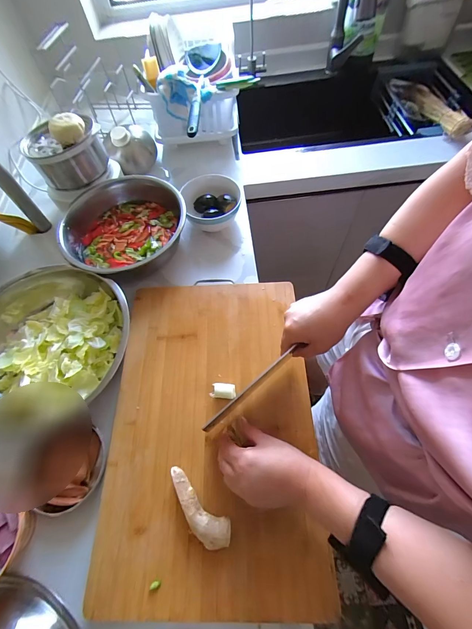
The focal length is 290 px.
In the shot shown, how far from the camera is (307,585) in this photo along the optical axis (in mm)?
384

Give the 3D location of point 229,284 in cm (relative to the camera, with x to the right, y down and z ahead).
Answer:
(-1.6, -6.6, 59.1)

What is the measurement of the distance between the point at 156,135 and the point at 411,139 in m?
0.715

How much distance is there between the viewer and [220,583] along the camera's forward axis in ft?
1.273

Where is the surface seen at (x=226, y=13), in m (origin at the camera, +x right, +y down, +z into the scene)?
(-0.035, -1.104, 0.990)

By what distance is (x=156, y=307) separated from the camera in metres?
0.569

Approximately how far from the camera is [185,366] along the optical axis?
50.8 centimetres

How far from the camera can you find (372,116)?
1187 mm

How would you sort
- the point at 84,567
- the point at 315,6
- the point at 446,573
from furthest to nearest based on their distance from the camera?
the point at 315,6 > the point at 84,567 > the point at 446,573

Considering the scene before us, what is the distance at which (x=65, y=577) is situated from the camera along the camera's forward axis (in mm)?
422

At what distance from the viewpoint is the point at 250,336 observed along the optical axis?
535 mm

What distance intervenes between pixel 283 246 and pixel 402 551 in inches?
44.72

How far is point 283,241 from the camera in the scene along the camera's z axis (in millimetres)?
1260

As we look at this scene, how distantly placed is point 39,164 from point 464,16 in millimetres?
1436

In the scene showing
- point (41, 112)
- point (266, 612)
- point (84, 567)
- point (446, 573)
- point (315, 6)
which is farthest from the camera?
point (315, 6)

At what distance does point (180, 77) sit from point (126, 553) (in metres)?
0.883

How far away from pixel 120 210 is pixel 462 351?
0.683 meters

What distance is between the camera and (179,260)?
0.631 m

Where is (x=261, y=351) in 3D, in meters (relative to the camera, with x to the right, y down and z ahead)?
(0.043, 0.062, 0.521)

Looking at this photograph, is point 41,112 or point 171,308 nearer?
point 171,308

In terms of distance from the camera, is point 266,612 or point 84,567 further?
point 84,567

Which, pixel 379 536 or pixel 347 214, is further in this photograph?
pixel 347 214

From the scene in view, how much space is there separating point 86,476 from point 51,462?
0.057 m
